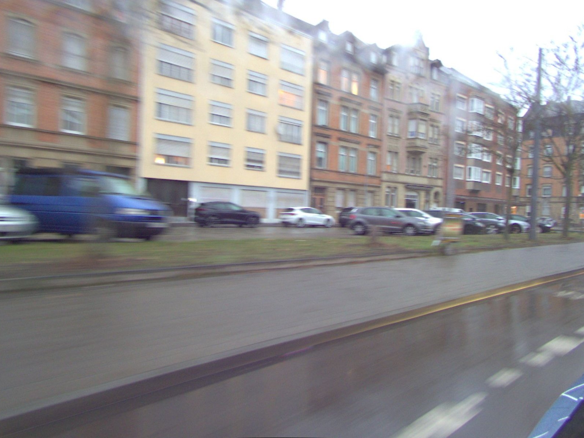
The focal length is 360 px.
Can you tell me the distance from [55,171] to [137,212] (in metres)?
2.75

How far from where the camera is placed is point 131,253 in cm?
748

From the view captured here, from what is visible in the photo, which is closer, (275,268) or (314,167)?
(275,268)

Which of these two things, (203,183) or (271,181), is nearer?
(203,183)

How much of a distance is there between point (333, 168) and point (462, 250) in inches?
818

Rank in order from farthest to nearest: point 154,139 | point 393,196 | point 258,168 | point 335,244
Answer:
1. point 393,196
2. point 258,168
3. point 154,139
4. point 335,244

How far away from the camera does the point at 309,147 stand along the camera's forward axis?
3029cm

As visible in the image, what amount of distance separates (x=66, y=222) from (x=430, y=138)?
38118mm

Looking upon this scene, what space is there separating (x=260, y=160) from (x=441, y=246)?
18282 millimetres

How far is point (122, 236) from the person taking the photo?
9.30 metres

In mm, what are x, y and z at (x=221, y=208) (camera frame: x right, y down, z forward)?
(-4137, -566, 21161)

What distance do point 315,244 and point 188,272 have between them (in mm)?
4742

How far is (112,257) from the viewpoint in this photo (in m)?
6.46

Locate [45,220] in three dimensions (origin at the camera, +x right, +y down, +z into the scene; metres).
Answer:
(-6.57, 0.04, 9.48)

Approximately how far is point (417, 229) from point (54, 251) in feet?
48.2

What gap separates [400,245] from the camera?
10.9 metres

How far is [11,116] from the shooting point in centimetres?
1830

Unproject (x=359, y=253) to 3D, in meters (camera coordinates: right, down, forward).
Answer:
(1.68, 0.84, 9.13)

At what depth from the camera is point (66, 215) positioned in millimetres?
9274

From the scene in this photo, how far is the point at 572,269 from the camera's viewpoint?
32.5 feet

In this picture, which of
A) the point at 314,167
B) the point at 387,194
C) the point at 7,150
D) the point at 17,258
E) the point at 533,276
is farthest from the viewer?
the point at 387,194

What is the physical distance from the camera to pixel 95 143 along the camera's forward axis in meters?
20.3

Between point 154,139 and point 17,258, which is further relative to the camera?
point 154,139
